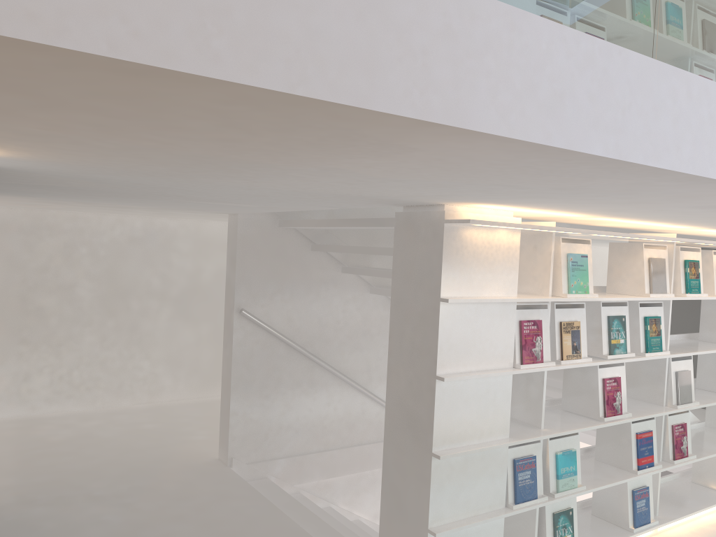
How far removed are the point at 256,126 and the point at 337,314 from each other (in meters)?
3.90

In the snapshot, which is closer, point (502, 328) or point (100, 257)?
point (502, 328)

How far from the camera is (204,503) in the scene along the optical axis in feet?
12.6

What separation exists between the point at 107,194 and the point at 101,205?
4.26ft

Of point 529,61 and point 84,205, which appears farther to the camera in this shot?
point 84,205

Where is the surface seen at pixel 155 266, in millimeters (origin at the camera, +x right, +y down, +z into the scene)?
(-1971, -24, 6038)

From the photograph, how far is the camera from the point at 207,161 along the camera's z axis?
1.60 m

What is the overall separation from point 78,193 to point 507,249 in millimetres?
2091

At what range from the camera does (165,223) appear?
607 cm

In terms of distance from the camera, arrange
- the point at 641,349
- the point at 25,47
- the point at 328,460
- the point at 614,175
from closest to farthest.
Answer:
the point at 25,47 → the point at 614,175 → the point at 641,349 → the point at 328,460

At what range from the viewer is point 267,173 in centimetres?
179

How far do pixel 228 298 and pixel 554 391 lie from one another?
9.24 feet

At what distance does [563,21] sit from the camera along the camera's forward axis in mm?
1298

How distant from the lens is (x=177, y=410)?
19.4ft

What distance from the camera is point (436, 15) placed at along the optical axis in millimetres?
966

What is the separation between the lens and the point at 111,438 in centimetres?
497

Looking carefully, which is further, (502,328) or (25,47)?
(502,328)

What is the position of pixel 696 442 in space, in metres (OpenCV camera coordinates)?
(2.24, 1.15, 4.12)

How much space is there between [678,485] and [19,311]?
538 centimetres

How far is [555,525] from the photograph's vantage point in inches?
122

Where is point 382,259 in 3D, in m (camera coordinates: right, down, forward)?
(0.21, -0.07, 5.16)

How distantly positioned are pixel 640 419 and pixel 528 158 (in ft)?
8.67

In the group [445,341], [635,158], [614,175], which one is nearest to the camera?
[635,158]
